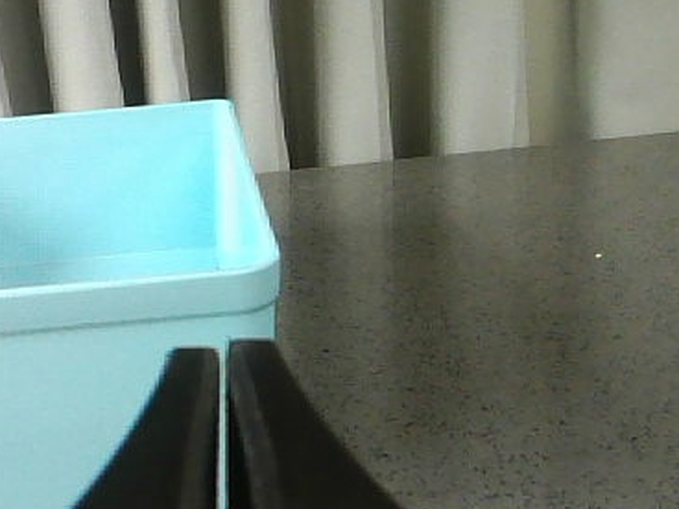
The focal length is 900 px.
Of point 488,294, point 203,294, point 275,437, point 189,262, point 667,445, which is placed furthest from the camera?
point 189,262

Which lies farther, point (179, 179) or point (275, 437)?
point (179, 179)

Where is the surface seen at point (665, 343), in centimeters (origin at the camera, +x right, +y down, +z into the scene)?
(15.3, 4.1, 45.7)

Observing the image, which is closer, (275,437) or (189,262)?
(275,437)

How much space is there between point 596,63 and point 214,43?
1.053ft

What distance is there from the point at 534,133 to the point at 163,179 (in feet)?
1.177

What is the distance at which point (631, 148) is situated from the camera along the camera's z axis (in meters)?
0.777

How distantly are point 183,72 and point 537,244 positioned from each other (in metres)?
0.328

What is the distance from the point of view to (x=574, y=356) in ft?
1.470

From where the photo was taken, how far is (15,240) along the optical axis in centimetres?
58.3

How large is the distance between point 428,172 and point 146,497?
0.681m

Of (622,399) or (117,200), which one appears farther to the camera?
(117,200)

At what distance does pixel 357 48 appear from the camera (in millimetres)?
746

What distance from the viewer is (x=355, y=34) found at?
0.741 metres

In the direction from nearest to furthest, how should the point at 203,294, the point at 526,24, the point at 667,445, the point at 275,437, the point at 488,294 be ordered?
the point at 275,437 < the point at 203,294 < the point at 667,445 < the point at 488,294 < the point at 526,24

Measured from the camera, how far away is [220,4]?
0.734 m

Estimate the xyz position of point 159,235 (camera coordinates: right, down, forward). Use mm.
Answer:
(-120, -12, 597)

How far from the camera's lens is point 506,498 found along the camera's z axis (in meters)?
0.349

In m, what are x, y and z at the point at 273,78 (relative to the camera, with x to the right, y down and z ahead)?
(-0.054, -0.148, 0.749)

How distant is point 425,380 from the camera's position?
430 mm

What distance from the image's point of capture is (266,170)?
0.780 meters

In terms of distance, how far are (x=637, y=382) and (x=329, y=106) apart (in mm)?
415

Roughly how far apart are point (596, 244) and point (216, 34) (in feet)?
1.191
